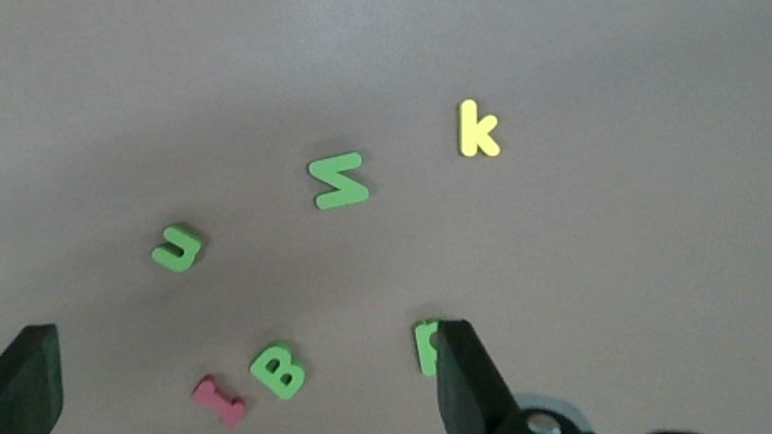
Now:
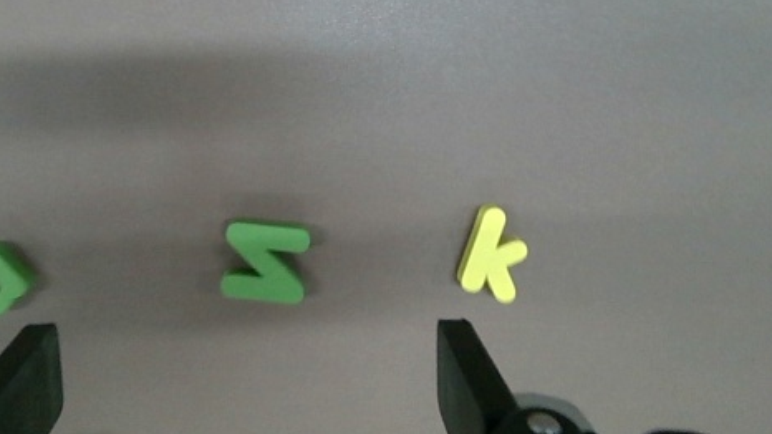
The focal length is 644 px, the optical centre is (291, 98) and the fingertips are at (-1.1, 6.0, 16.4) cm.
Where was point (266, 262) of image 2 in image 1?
[340, 179]
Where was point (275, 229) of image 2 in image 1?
[338, 158]
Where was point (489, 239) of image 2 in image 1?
[470, 120]
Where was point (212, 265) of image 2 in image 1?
[308, 193]
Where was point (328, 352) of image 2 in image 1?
[397, 224]
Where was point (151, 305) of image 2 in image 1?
[278, 231]
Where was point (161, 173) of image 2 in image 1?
[257, 147]
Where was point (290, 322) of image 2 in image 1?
[366, 213]
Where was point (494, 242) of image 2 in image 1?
[474, 121]
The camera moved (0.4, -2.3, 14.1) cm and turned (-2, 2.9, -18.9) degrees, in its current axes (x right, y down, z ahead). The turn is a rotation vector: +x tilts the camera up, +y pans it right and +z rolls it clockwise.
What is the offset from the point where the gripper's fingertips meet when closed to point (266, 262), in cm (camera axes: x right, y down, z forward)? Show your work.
Same point in image 1: (340, 179)
Lens distortion: small
With the camera's turn undone = (340, 179) rotated by (2, -2.9, 18.9) degrees = (283, 163)
Disparity in y = 163 - 262 = -99 px
Pixels from centre = 163 - 98 = 65 px
Depth = (focal length * move down - pixels from centre * move ahead) / disparity = (644 * (-2.3) - 65 * 14.1) / (-99) = (-1481.2 - 916.5) / (-99) = -2397.7 / (-99) = 24.2 cm
Right of the camera = (x - centre x) * depth / focal length = (266 - 291) * 24.2 / 644 = -0.9 cm
Down from the camera = (y - centre y) * depth / focal length = (262 - 98) * 24.2 / 644 = 6.2 cm
Offset = (right, down, depth) - fingertips = (-0.9, 6.2, 24.2) - (-1.1, 6.0, 16.4) = (0.2, 0.2, 7.8) cm
Is that point where the fingertips would close? no
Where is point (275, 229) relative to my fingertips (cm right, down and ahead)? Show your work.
Same point in image 1: (338, 158)
Lens distortion: small
With the camera's turn undone = (338, 158) rotated by (2, -2.9, 18.9) degrees = (288, 142)
Disparity in y = 142 - 229 = -87 px
Pixels from centre = 142 - 98 = 44 px
Depth = (focal length * move down - pixels from centre * move ahead) / disparity = (644 * (-2.3) - 44 * 14.1) / (-87) = (-1481.2 - 620.4) / (-87) = -2101.6 / (-87) = 24.2 cm
Right of the camera = (x - centre x) * depth / focal length = (275 - 291) * 24.2 / 644 = -0.6 cm
Down from the camera = (y - centre y) * depth / focal length = (229 - 98) * 24.2 / 644 = 4.9 cm
Offset = (right, down, depth) - fingertips = (-0.6, 4.9, 24.2) - (-1.1, 6.0, 16.4) = (0.5, -1.1, 7.8) cm
Is that point where the fingertips would close? no
